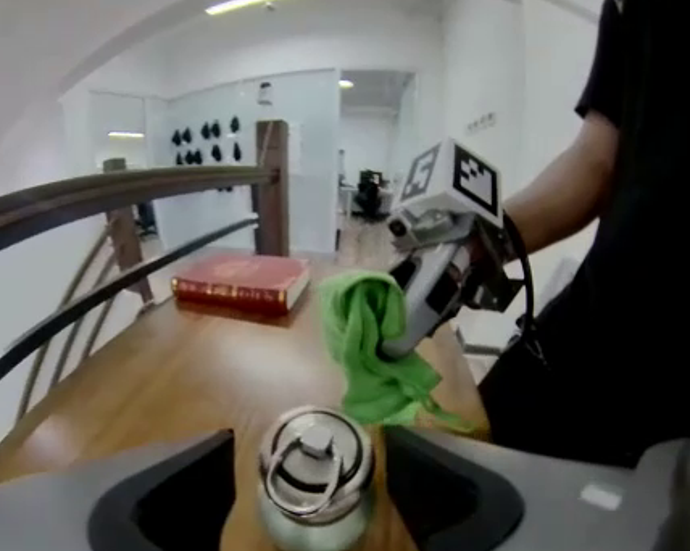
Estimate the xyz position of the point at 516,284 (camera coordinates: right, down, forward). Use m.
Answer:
(0.175, 0.004, 0.227)

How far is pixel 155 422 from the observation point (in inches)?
7.35

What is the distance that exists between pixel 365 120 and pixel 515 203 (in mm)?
4704

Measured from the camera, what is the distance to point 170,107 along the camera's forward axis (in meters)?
2.652

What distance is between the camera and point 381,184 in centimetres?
433.4

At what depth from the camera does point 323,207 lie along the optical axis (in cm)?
296.2

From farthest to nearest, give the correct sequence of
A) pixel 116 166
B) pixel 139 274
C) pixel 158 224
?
pixel 158 224 > pixel 116 166 > pixel 139 274

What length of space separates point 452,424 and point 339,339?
0.184 m

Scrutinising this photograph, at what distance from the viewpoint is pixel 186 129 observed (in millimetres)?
2766

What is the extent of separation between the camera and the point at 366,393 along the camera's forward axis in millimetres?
167

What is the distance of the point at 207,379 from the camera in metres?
0.261

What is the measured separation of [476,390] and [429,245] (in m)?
0.220

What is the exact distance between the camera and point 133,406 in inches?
7.71

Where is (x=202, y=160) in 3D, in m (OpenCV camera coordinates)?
(-1.898, -1.665, 2.906)

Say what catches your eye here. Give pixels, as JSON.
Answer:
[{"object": "bottle", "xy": [315, 485]}]

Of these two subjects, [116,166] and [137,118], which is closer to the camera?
[116,166]

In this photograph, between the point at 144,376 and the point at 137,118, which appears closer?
the point at 144,376

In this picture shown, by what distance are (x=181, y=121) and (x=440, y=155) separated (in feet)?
13.239
